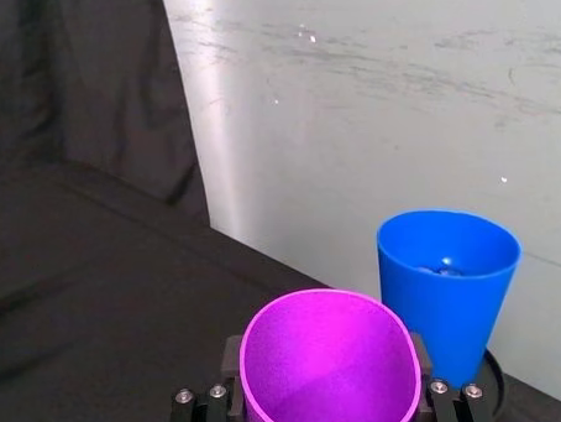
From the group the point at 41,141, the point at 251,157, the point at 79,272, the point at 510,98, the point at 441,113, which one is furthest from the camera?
the point at 251,157

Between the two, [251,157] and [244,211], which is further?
[244,211]

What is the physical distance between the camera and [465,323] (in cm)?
20.6

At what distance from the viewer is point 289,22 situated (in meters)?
0.756

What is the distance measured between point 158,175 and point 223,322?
51.1 centimetres

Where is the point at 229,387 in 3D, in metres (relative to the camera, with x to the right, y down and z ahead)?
(-0.015, 0.052, 0.145)

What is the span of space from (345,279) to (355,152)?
251 mm

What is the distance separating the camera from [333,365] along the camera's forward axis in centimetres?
17.5

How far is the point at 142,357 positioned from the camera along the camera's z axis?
408mm

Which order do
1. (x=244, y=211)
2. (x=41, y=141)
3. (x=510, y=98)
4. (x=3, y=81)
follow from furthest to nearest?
(x=244, y=211) → (x=41, y=141) → (x=3, y=81) → (x=510, y=98)

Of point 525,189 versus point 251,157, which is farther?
point 251,157

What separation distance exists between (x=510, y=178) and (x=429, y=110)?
0.442ft

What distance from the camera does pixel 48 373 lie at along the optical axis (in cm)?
39.5

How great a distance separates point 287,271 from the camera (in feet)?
1.672

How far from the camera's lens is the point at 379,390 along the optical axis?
0.166 metres

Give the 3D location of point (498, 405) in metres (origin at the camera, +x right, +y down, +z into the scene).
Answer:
(0.106, 0.094, 0.236)

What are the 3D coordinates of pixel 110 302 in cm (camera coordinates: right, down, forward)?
(-16.4, 8.8, 47.4)

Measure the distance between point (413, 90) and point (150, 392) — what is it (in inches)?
19.17

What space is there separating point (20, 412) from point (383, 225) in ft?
1.003

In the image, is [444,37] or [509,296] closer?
[444,37]

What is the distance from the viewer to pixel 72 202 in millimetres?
667

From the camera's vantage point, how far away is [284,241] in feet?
3.203

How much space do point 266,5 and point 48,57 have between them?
354 mm
